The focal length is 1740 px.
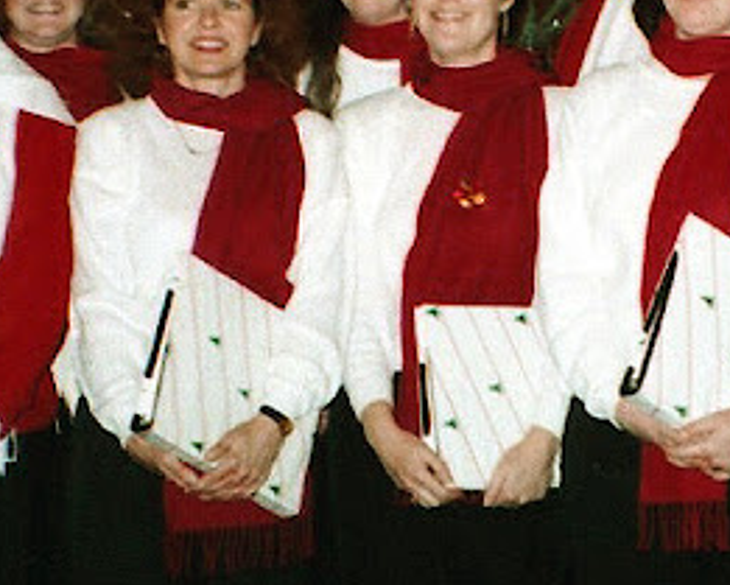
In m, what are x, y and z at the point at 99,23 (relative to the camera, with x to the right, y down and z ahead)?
(-0.45, -0.45, 2.95)

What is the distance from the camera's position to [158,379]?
2560 millimetres

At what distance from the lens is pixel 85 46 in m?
3.16

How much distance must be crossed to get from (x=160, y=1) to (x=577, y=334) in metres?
0.88

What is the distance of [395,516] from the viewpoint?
275 cm

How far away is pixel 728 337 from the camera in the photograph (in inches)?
96.3

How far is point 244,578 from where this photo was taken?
266 centimetres

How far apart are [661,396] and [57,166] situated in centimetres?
100

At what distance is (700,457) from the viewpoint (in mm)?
2415

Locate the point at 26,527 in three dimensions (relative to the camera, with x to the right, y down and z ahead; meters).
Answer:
(-0.52, 0.36, 2.78)

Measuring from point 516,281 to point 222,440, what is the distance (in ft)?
1.66

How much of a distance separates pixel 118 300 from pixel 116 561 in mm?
385

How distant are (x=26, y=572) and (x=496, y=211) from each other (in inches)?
36.2

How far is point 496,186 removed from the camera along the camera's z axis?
2714 mm

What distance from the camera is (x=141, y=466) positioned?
2.67 m

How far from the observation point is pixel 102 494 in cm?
268

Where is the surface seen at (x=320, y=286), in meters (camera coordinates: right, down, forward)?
(-0.07, -0.01, 2.72)

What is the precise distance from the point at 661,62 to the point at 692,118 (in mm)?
130
